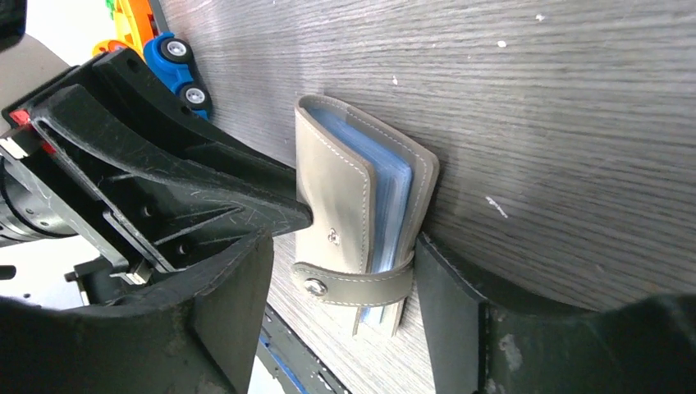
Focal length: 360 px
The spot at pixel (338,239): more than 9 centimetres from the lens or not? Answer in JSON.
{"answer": true}
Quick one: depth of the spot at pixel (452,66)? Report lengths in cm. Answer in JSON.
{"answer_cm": 11.8}
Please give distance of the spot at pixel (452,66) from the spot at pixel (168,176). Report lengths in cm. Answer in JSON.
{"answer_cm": 12.7}
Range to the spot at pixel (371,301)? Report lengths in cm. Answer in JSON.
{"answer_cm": 14.0}
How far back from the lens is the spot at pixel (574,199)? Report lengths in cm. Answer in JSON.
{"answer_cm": 9.9}
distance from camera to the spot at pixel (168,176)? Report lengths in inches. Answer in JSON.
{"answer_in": 6.2}
